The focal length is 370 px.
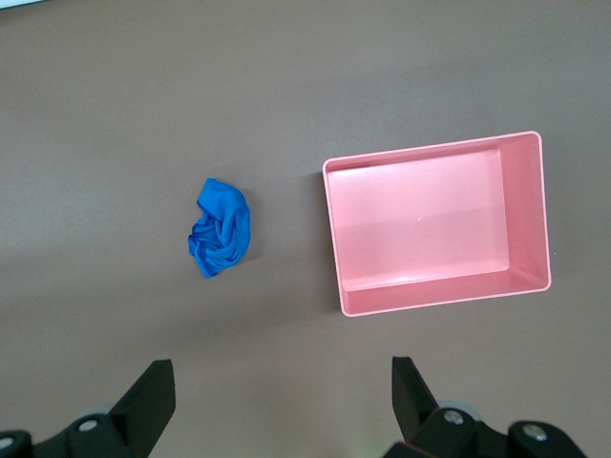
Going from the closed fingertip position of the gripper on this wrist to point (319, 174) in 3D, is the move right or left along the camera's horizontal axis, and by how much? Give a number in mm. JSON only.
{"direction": "right", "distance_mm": 31}

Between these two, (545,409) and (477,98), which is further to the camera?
(545,409)

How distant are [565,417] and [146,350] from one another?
79.1 cm

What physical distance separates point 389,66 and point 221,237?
40.1cm

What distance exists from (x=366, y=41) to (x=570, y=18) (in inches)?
13.24

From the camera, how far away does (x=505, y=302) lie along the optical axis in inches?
25.94

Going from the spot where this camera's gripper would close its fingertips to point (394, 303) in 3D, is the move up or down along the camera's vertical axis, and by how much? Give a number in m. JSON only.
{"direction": "down", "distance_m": 0.058}

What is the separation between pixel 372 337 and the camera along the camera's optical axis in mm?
671

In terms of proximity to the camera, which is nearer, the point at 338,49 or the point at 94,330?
the point at 338,49

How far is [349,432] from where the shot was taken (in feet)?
2.278

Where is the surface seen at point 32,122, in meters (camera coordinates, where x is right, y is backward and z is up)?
(-0.481, -0.639, 0.189)

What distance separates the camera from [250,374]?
2.248 ft

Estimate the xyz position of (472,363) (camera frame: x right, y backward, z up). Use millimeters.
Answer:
(301, -673, -244)

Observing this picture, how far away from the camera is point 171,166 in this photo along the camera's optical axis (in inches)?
25.41

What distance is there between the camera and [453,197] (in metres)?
0.635

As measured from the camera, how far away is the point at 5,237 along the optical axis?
2.177ft

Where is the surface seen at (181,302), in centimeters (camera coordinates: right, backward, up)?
(-23.0, -67.3, -13.2)

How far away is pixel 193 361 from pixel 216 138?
1.340 feet

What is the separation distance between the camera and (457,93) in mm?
620

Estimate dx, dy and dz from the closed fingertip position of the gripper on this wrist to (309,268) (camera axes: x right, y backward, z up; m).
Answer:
(0.014, -0.496, -0.008)

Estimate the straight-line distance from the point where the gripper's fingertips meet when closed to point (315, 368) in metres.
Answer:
0.554

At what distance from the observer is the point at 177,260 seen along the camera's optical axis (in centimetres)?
66.5

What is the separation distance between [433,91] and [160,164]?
0.486 m

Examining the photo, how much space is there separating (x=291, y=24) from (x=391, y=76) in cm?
18.9

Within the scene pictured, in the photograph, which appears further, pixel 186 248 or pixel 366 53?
pixel 186 248
